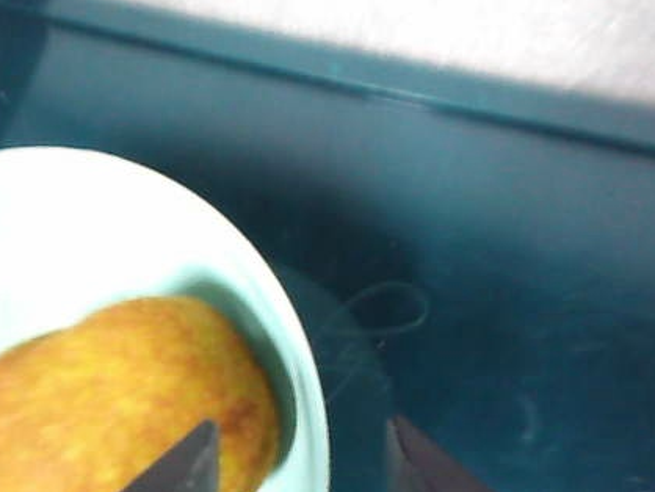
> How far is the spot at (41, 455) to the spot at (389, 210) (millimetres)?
101 mm.
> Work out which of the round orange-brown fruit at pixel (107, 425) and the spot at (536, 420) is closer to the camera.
The round orange-brown fruit at pixel (107, 425).
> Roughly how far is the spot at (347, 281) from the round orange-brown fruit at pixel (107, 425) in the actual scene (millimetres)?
73 mm.
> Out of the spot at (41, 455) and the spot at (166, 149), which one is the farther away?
The spot at (166, 149).
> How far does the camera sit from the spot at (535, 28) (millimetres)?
191 mm.
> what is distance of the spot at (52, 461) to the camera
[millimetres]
133 mm.
